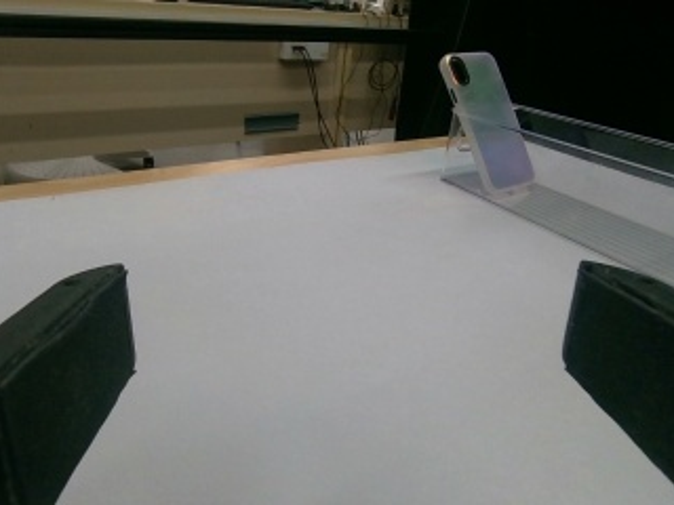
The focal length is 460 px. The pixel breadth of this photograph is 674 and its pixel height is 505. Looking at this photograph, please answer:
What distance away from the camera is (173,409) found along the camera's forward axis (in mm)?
193

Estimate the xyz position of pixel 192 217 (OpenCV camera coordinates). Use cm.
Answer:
(-11.6, -2.8, 35.7)

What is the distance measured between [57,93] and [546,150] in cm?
126.5

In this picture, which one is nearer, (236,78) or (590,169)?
(590,169)

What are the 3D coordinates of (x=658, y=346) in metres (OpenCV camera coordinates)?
(0.051, 0.015, 0.077)

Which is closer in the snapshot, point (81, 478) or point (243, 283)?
point (81, 478)

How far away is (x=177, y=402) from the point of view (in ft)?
0.643

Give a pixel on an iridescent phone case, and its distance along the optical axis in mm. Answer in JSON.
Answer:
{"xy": [487, 123], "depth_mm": 445}

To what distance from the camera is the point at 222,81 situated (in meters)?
1.410

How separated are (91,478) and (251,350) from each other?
9.1 cm

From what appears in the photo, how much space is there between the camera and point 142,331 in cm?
23.4

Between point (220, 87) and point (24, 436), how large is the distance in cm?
150.3

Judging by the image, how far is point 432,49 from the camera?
4.750 feet

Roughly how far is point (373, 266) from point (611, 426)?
0.160 m

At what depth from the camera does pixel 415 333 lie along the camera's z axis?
25.9 cm

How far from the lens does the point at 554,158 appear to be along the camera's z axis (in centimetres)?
39.6

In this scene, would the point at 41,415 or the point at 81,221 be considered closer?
the point at 41,415

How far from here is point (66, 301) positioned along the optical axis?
2.84 inches
